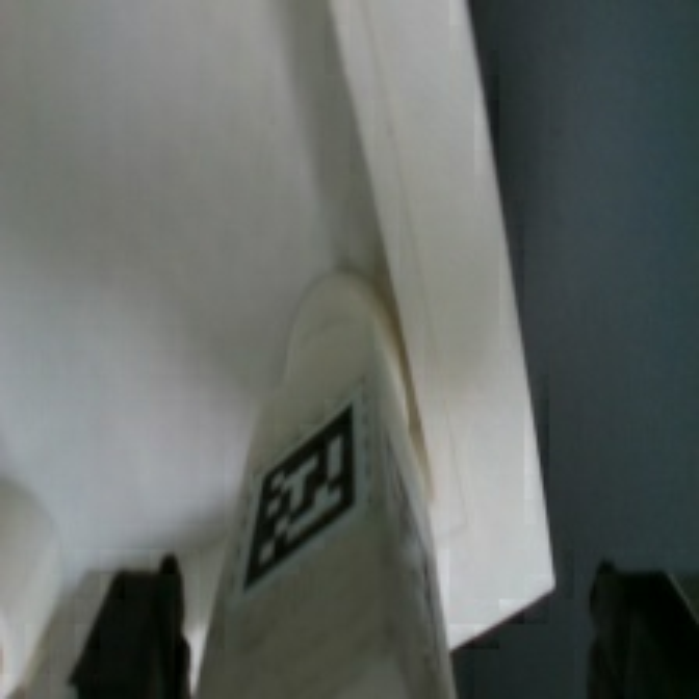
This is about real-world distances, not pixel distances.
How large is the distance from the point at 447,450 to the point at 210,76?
84 millimetres

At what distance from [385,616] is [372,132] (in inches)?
2.65

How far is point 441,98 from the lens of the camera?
0.109 m

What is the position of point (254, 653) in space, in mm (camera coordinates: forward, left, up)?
(67, 14, -24)

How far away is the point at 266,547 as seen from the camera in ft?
0.264

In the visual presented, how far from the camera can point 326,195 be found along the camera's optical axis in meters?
0.140

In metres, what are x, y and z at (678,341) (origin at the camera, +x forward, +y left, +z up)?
(0.152, -0.100, 0.000)

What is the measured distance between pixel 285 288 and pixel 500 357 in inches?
2.45

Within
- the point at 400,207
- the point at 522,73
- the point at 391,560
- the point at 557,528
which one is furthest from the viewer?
the point at 557,528

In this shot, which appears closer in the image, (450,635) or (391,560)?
(391,560)

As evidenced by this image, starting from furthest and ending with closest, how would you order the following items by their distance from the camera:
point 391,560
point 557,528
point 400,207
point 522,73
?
point 557,528 → point 522,73 → point 400,207 → point 391,560

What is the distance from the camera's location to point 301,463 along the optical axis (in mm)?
90

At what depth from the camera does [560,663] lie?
0.175 metres

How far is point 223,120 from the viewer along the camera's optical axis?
0.136m

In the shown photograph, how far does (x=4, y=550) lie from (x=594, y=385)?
0.584 feet

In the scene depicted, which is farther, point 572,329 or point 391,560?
point 572,329

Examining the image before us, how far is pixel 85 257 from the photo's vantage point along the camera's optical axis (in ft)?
0.466

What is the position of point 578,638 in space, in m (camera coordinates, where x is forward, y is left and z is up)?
(0.173, -0.078, -0.058)

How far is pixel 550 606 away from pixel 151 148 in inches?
5.97

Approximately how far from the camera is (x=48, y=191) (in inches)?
5.44

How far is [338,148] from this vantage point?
5.42 inches

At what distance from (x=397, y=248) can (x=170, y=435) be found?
8.3cm

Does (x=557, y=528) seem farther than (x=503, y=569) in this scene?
Yes
